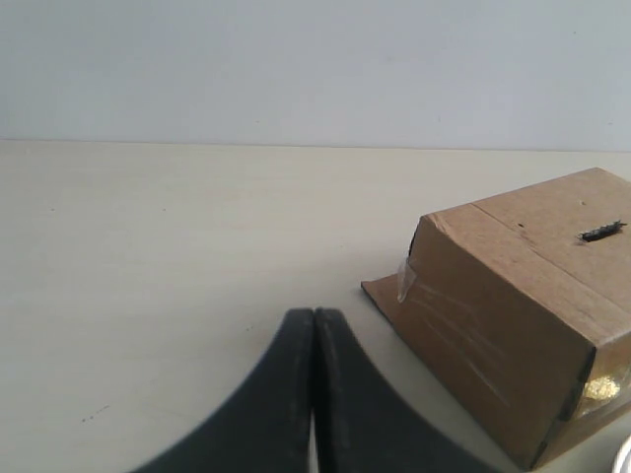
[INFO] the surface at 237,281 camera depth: 0.427 meters.
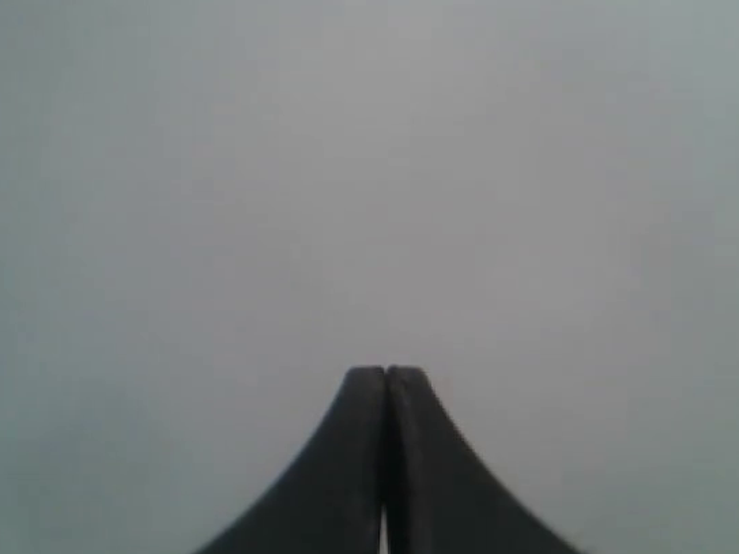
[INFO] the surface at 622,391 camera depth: 0.618 meters.
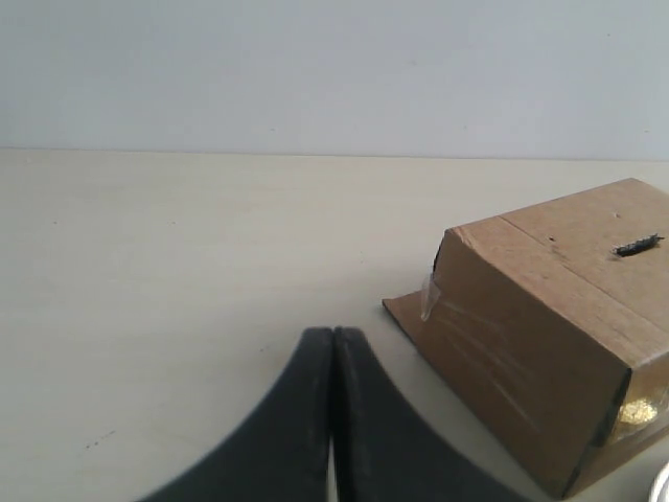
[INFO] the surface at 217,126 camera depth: 0.664 meters.
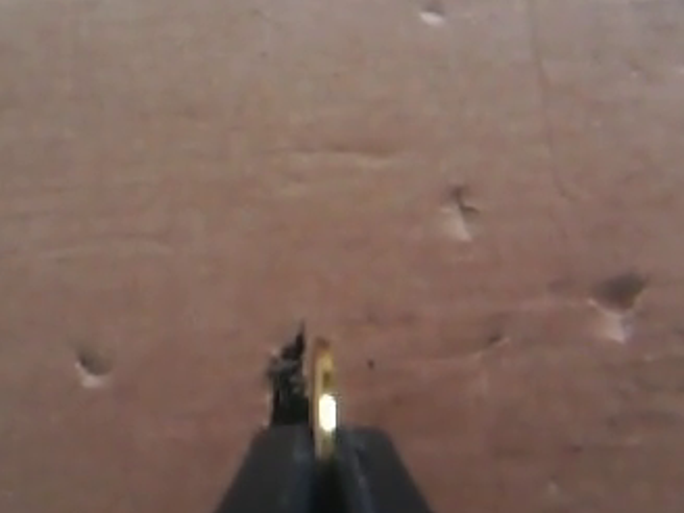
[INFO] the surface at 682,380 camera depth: 0.151 meters.
